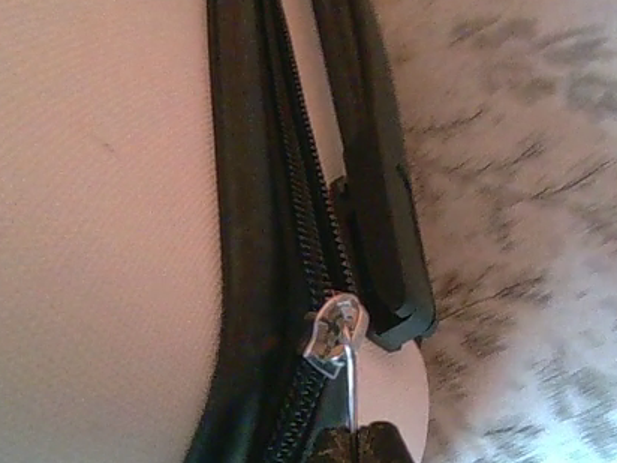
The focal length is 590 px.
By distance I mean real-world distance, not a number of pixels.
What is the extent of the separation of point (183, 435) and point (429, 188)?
15.3 centimetres

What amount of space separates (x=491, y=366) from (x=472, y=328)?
15 millimetres

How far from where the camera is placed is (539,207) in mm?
197

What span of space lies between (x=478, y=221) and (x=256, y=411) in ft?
0.432

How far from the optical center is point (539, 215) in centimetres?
19.6

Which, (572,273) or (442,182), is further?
(442,182)

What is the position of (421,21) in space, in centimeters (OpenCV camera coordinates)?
(5.1, -9.4, 26.3)

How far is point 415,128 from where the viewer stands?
241 mm

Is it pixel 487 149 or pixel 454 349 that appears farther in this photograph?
pixel 487 149

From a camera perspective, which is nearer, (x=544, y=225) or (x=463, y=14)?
(x=544, y=225)

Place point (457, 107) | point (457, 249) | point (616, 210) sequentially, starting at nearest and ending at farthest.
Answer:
point (616, 210) → point (457, 249) → point (457, 107)

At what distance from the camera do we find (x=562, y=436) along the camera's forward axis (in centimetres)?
16.5

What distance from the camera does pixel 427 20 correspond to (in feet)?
0.857

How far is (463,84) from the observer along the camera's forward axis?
9.30 inches

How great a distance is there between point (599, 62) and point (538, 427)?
0.428 feet

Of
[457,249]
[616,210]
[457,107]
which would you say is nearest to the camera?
[616,210]

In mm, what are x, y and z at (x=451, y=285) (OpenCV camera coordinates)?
(51, 19, 204)

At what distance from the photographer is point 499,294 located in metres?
0.193

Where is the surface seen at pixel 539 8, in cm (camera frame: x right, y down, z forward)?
(9.2, -8.9, 23.0)

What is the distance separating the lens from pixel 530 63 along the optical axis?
0.728 ft

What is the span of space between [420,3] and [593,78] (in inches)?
3.74

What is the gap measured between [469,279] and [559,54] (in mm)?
93

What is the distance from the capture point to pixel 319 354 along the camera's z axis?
10.1cm
